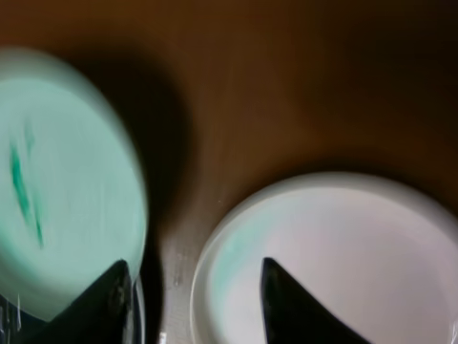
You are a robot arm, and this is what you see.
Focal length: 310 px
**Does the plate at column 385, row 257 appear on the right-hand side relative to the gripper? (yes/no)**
Yes.

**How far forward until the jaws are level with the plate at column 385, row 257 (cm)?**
9.2 cm or so.

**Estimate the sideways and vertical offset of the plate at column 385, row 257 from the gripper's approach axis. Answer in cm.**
Go 13.0 cm right and 6.7 cm down.

